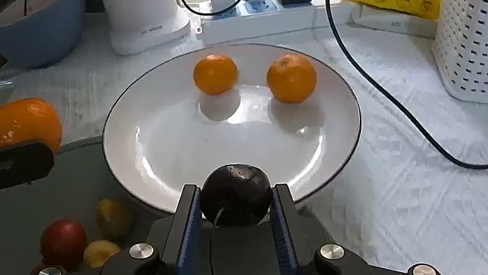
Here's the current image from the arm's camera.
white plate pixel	(138, 185)
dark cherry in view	Yep
